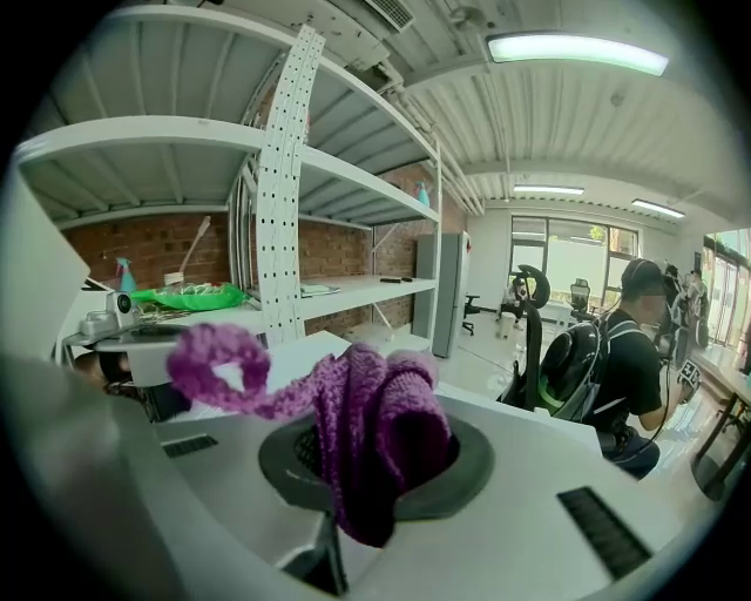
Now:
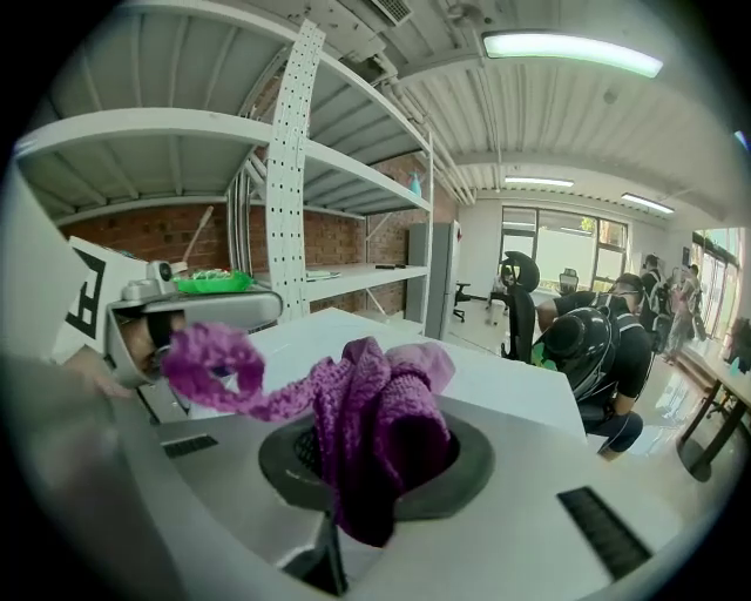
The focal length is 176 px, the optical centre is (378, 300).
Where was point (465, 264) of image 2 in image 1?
[474, 276]
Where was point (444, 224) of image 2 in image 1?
[452, 235]
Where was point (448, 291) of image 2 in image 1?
[457, 304]
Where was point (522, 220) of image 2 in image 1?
[532, 229]
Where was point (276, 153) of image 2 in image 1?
[268, 160]
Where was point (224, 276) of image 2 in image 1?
[214, 291]
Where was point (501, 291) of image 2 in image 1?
[512, 303]
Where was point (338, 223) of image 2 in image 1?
[344, 234]
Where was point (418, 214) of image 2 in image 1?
[426, 224]
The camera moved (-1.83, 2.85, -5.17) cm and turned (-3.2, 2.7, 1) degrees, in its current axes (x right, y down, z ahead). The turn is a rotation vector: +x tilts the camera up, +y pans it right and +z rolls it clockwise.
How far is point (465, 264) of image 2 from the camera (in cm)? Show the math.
Same point in image 1: (474, 276)
Lens distortion: small
With the camera's turn undone = (474, 276) rotated by (3.2, -2.7, -1) degrees = (464, 265)
Disparity in x = 464 - 465 = -1 px, too small to triangulate
Estimated depth: about 430.8 cm
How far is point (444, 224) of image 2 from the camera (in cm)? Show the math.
Same point in image 1: (452, 235)
Lens distortion: small
With the camera's turn undone = (452, 235) rotated by (3.2, -2.7, -1) degrees = (443, 224)
Disparity in x = 443 - 444 = -1 px, too small to triangulate
Estimated depth: about 188.4 cm
